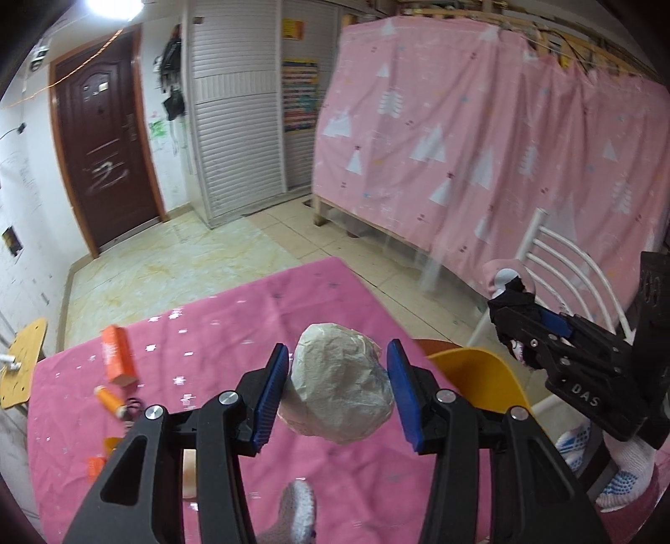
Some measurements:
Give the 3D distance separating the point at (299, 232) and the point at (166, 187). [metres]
Roughly 1.425 m.
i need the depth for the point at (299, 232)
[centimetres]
It's about 186.5 cm away.
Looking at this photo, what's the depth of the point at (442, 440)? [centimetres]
Close to 6.2 cm.
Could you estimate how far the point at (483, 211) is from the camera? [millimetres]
About 995 mm from the camera.
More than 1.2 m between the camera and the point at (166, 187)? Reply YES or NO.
YES
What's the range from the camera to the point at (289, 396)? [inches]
It's 4.1 in away.
